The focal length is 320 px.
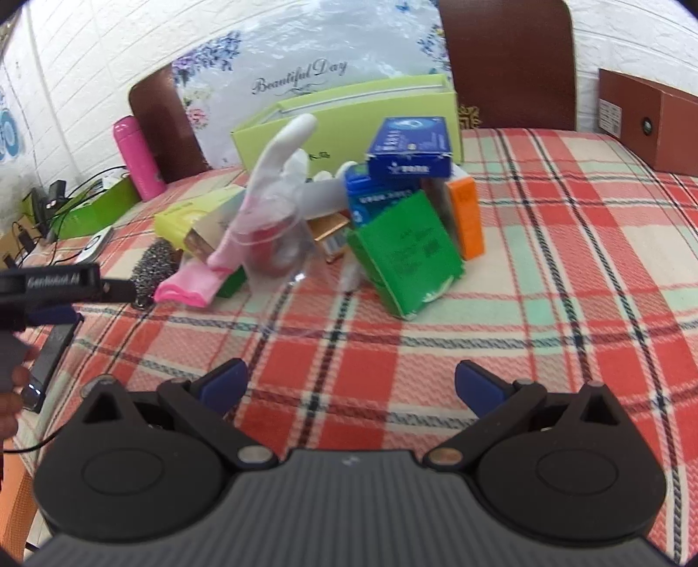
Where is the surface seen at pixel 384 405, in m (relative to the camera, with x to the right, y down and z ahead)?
(0.018, 0.065, 0.163)

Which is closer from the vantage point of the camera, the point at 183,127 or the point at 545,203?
the point at 545,203

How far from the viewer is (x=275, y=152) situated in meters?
0.210

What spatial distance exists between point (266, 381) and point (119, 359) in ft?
0.532

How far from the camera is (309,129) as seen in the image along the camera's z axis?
21.5cm

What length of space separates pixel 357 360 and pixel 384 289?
46 millimetres

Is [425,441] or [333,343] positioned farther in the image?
[333,343]

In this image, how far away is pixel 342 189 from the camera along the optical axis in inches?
9.70

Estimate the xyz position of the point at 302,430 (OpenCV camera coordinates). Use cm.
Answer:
(-2.5, 8.0, 16.1)

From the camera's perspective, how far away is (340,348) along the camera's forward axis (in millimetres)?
199

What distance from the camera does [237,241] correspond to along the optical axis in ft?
0.682

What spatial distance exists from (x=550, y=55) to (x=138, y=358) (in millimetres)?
640

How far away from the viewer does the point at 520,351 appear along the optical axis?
16.7cm

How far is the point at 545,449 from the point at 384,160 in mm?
186

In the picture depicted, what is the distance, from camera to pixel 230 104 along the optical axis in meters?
0.496

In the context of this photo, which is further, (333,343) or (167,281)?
(167,281)

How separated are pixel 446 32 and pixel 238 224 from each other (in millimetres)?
421

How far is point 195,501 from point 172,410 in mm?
35

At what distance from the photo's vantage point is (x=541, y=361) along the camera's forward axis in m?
0.157

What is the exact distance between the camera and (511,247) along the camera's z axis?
235 millimetres

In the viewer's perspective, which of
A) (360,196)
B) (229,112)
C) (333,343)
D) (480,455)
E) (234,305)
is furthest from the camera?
(229,112)

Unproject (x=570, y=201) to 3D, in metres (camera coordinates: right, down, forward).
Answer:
(0.219, -0.080, 0.260)

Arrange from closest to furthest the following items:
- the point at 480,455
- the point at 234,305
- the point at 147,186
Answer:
the point at 480,455 → the point at 234,305 → the point at 147,186
